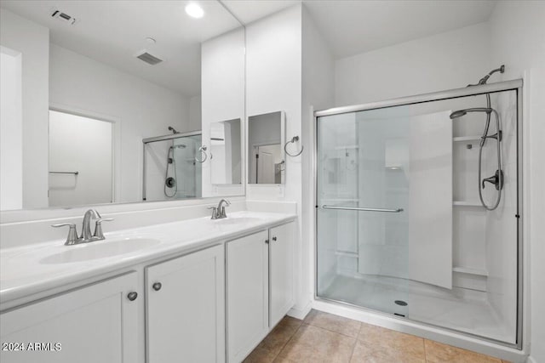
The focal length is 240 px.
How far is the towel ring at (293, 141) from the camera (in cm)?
201.6
